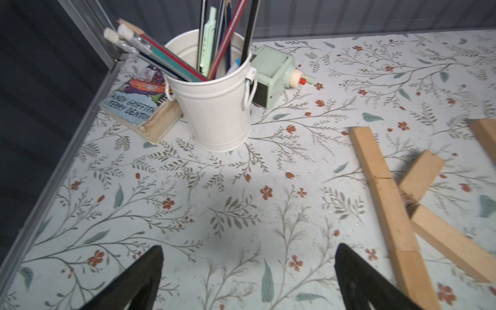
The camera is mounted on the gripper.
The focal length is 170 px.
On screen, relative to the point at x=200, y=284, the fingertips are higher.
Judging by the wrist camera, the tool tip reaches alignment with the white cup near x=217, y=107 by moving up.
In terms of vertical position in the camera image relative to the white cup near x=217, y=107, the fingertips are further down.
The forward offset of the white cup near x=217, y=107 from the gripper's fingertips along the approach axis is 12.6 centimetres.
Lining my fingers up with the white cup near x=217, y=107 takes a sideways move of 3.3 centimetres to the left.
